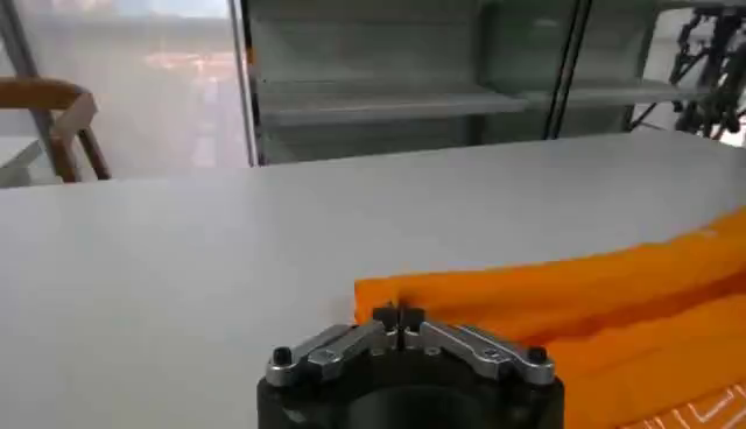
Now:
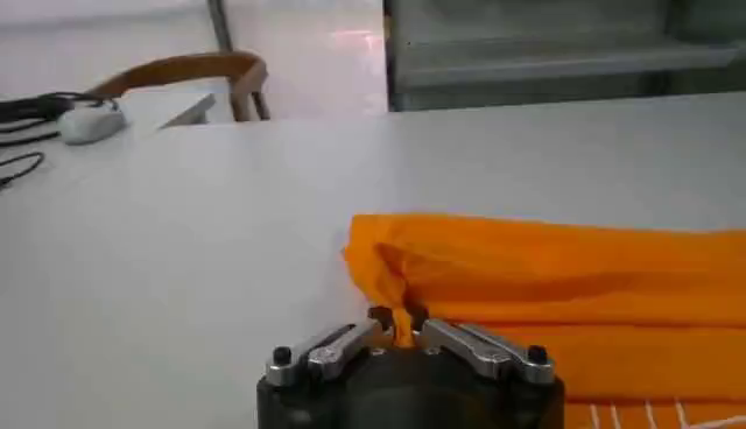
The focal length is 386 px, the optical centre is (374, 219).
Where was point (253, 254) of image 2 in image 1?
[193, 355]
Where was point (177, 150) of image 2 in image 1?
[16, 225]
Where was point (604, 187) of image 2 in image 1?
[499, 230]
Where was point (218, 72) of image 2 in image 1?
[18, 104]
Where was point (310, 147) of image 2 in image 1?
[208, 209]
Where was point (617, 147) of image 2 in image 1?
[493, 191]
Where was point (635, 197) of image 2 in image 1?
[525, 237]
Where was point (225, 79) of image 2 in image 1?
[28, 112]
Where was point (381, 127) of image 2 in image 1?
[280, 181]
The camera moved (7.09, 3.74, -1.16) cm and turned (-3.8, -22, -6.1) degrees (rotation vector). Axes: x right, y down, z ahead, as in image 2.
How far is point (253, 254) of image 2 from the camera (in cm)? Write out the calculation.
Match in image 1: (193, 355)
Lens distortion: small
Corrected for the turn = (193, 355) rotated by (3.8, 22, 6.1) degrees = (344, 305)
Shift in x = 344 - 253 = 91 px
Pixels from centre = 344 - 374 = -30 px
Depth = (focal length * move right - pixels from centre * move ahead) / shift = (386 * 7.09 - (-30) * (-1.16)) / 91 = (2736.74 - 34.8) / 91 = 2701.94 / 91 = 29.7 cm
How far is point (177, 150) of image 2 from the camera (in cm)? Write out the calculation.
Match in image 1: (16, 225)
Lens distortion: small
Corrected for the turn = (16, 225) rotated by (3.8, 22, 6.1) degrees = (228, 177)
Shift in x = 228 - 177 = 51 px
Pixels from centre = 228 - 374 = -146 px
Depth = (focal length * move right - pixels from centre * move ahead) / shift = (386 * 7.09 - (-146) * (-1.16)) / 51 = (2736.74 - 169.36) / 51 = 2567.38 / 51 = 50.3 cm
